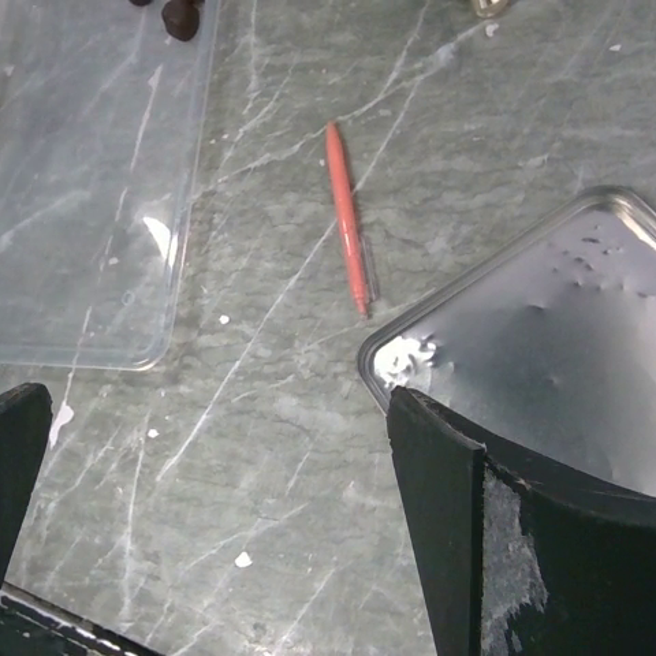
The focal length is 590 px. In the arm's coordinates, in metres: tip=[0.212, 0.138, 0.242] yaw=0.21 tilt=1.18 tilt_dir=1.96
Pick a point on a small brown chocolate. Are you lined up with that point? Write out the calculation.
Small brown chocolate: at (183, 33)
Going straight down, the gripper lands at: (388, 454)
Error right in the image ≈ -0.144 m
Error up in the image ≈ 0.348 m
Image right, in the arm's axes = (cos(yaw), sin(yaw)) = (cos(0.21), sin(0.21)) = (0.978, 0.208)
Image up, in the arm's axes = (-sin(yaw), cos(yaw)) = (-0.208, 0.978)
Move = error right × image right + error up × image up = -0.144 × (0.978, 0.208) + 0.348 × (-0.208, 0.978) = (-0.213, 0.310) m
New position = tip + move = (0.212, 0.138) + (-0.213, 0.310) = (-0.001, 0.448) m
Distance to move = √((-0.213)² + 0.310²) = 0.376 m
Lined up (within 0.02 m)? 0.376 ≥ 0.02, so no
